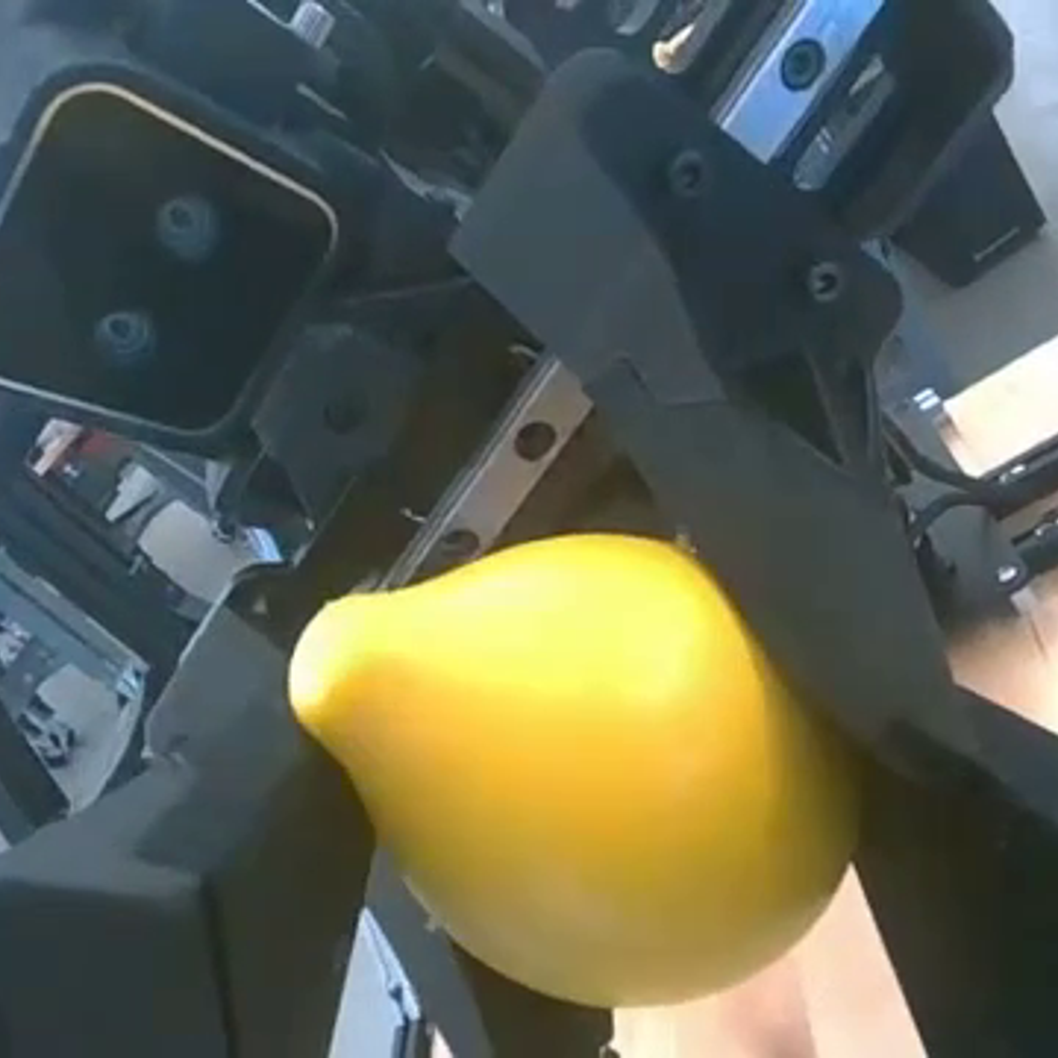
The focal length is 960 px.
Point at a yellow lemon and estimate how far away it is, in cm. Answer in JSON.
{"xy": [598, 774], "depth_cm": 8.1}
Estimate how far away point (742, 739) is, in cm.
8.3
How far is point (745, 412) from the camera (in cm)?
9.4
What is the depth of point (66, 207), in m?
0.124
